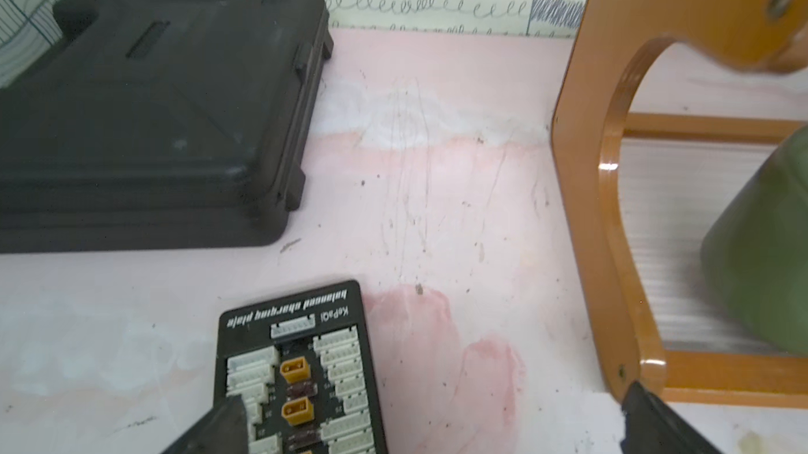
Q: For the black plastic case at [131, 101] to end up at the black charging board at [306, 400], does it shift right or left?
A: right
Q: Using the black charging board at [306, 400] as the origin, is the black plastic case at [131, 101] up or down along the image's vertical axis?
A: up
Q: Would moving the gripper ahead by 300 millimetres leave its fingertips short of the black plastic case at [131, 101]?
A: No
